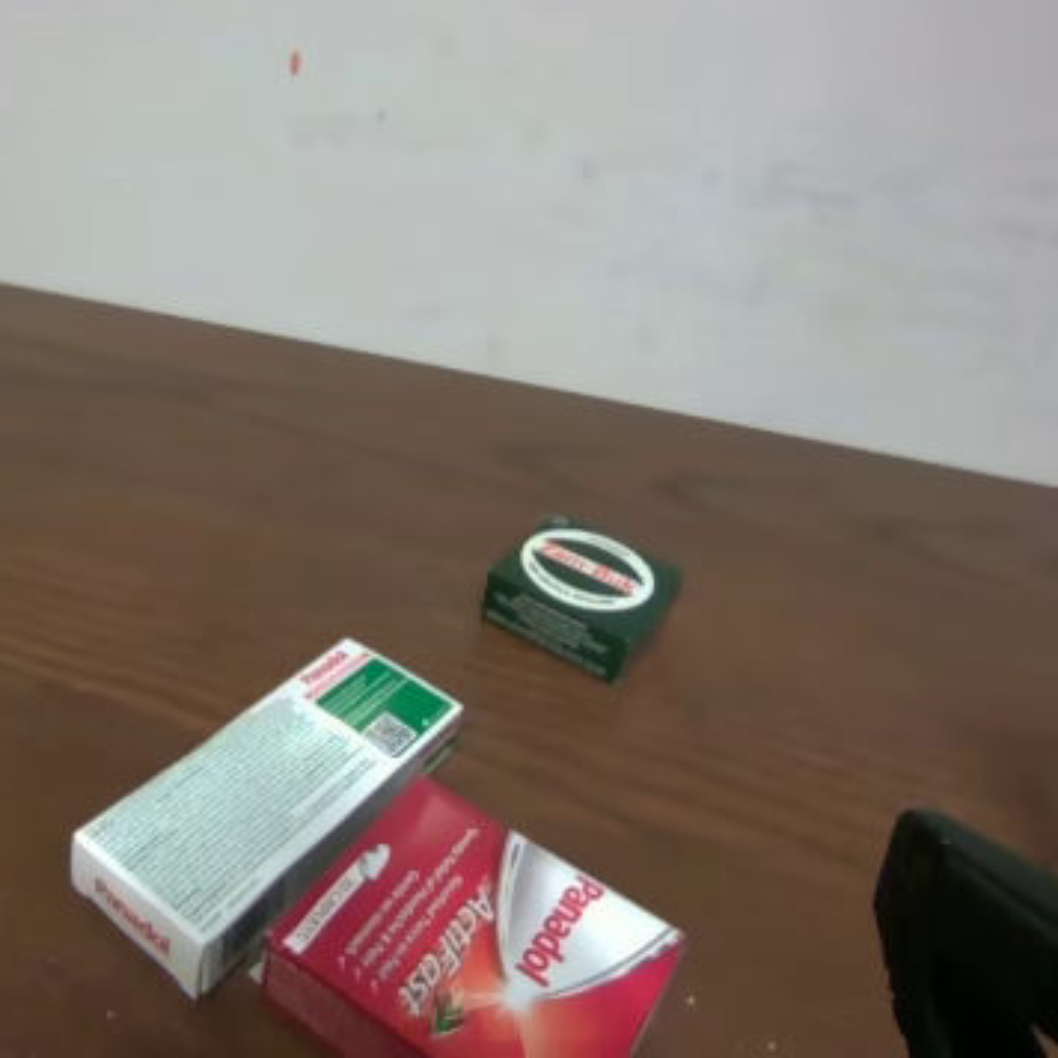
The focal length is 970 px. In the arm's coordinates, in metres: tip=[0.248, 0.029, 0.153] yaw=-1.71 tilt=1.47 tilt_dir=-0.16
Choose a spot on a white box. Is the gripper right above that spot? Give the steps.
White box: at (274, 806)
Where the gripper would land: below the picture
Error right in the picture ≈ -0.016 m
Error up in the picture ≈ 0.129 m
Picture right, in the arm's axes = (cos(yaw), sin(yaw)) = (cos(-1.71), sin(-1.71)) = (-0.139, -0.990)
Picture up, in the arm's axes = (-sin(yaw), cos(yaw)) = (0.990, -0.139)
Move = error right * picture right + error up * picture up = -0.016 * (-0.139, -0.990) + 0.129 * (0.990, -0.139) = (0.130, -0.002) m
Goal = tip + move = (0.248, 0.029) + (0.130, -0.002) = (0.378, 0.027) m
Distance to move = sqrt(0.130^2 + (-0.002)^2) = 0.130 m
Lined up (within 0.02 m)? 0.130 >= 0.02, so no
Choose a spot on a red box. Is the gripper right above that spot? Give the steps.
Red box: at (479, 955)
Where the gripper would land: below the picture
Error right in the picture ≈ 0.040 m
Error up in the picture ≈ 0.084 m
Picture right, in the arm's axes = (cos(yaw), sin(yaw)) = (cos(-1.71), sin(-1.71)) = (-0.139, -0.990)
Picture up, in the arm's axes = (-sin(yaw), cos(yaw)) = (0.990, -0.139)
Move = error right * picture right + error up * picture up = 0.040 * (-0.139, -0.990) + 0.084 * (0.990, -0.139) = (0.078, -0.051) m
Goal = tip + move = (0.248, 0.029) + (0.078, -0.051) = (0.326, -0.022) m
Distance to move = sqrt(0.078^2 + (-0.051)^2) = 0.093 m
Lined up (within 0.02 m)? 0.093 >= 0.02, so no
